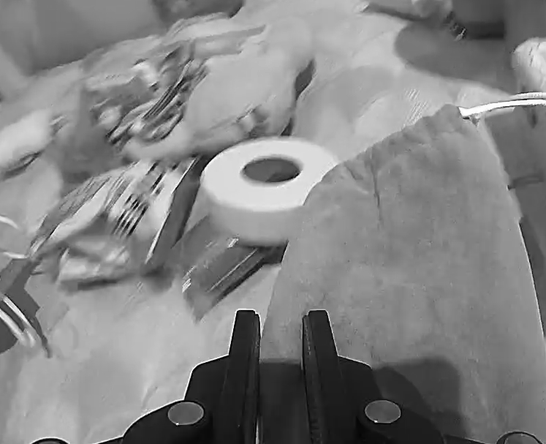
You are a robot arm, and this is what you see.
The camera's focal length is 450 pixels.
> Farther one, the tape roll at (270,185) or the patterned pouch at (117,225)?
The patterned pouch
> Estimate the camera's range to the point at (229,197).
7.7 in
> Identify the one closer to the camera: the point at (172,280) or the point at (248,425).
The point at (248,425)
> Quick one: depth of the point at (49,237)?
9.3 in
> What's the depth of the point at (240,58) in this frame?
10.0 in
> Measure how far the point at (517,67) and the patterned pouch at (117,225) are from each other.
8.1 in
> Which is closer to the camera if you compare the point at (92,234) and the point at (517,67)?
The point at (517,67)
